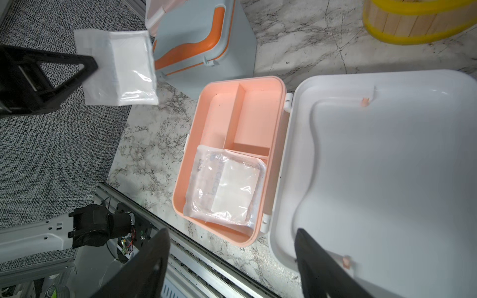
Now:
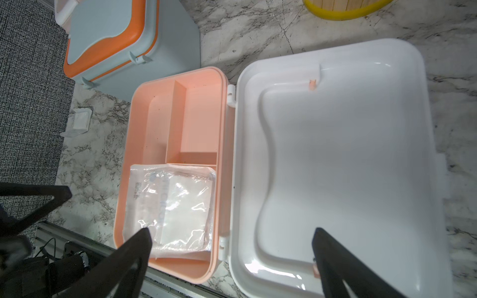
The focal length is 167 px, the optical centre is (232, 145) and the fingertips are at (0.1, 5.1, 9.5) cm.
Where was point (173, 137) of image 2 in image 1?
[231, 129]
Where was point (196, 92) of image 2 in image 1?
[254, 95]
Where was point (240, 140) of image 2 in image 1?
[290, 140]
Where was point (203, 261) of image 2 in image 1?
[243, 234]
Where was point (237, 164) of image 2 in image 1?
[285, 159]
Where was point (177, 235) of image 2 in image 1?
[225, 207]
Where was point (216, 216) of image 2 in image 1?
[262, 196]
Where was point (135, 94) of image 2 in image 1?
[203, 91]
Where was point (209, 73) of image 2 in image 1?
[271, 81]
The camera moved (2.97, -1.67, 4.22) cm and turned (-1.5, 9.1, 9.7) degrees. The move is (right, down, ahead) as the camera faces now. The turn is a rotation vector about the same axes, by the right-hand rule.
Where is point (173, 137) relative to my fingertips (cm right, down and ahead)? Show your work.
In image 1: (231, 129)
Lens distortion: small
Without the rotation = (231, 129) rotated by (1.5, -9.1, -9.7) degrees = (201, 127)
Disparity in x = 201 - 173 = 28 px
Pixels from centre = 201 - 232 = -31 px
Depth = (focal length × move right - pixels from centre × move ahead) / disparity = (167 × 2.97 - (-31) × 4.22) / 28 = (495.99 - (-130.82)) / 28 = 626.81 / 28 = 22.4 cm
Right of the camera = (x - centre x) × depth / focal length = (173 - 232) × 22.4 / 167 = -7.9 cm
Down from the camera = (y - centre y) × depth / focal length = (137 - 145) × 22.4 / 167 = -1.1 cm
From the fingertips = (right, down, depth) - fingertips = (-7.9, -1.1, 22.4) - (0.1, 5.1, 9.5) = (-8.0, -6.2, 12.9) cm
Is that point where the fingertips would close? no
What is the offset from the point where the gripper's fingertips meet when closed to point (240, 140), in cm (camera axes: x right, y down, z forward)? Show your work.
In image 1: (290, 140)
Lens distortion: small
Without the rotation = (290, 140) rotated by (1.5, -9.1, -9.7) degrees = (260, 129)
Disparity in x = 260 - 240 = 20 px
Pixels from centre = 260 - 232 = 28 px
Depth = (focal length × move right - pixels from centre × move ahead) / disparity = (167 × 2.97 - 28 × 4.22) / 20 = (495.99 - 118.16) / 20 = 377.83 / 20 = 18.9 cm
Right of the camera = (x - centre x) × depth / focal length = (240 - 232) × 18.9 / 167 = 0.9 cm
Down from the camera = (y - centre y) × depth / focal length = (140 - 145) × 18.9 / 167 = -0.6 cm
From the fingertips = (right, down, depth) - fingertips = (0.9, -0.6, 18.9) - (0.1, 5.1, 9.5) = (0.8, -5.7, 9.4) cm
Is that point where the fingertips would close? no
